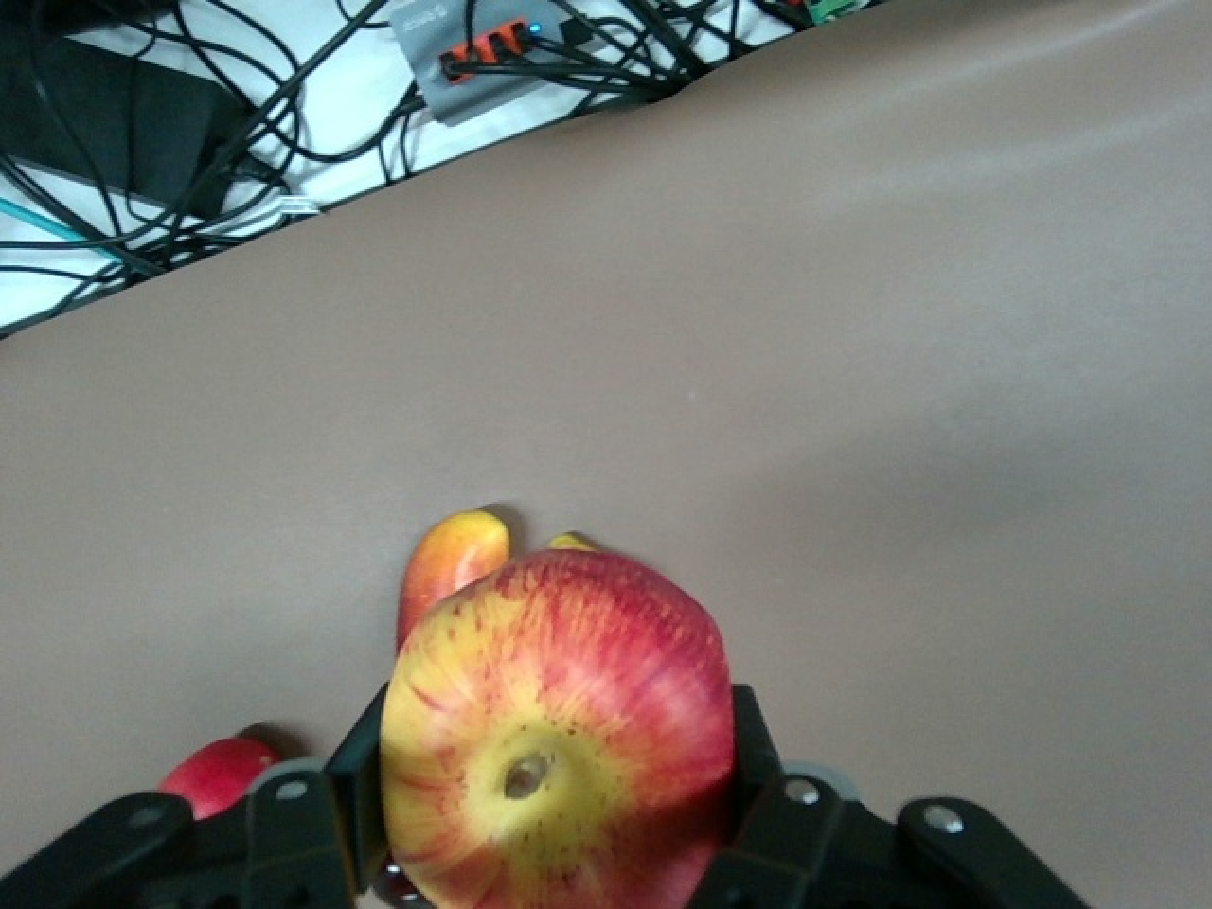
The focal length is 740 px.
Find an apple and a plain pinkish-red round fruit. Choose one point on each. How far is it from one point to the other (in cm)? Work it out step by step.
Apple: at (557, 733), depth ~ 12.0 cm
Plain pinkish-red round fruit: at (216, 775), depth ~ 41.8 cm
Offset in the image plane ~ 25.7 cm
Depth offset = 41.8 - 12.0 = 29.8 cm
Distance = sqrt(offset in the image plane**2 + depth offset**2) = sqrt(25.7**2 + 29.8**2) = 39.4 cm
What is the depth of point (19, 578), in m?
0.489
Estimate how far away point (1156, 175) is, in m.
0.427
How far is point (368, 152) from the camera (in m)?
0.481
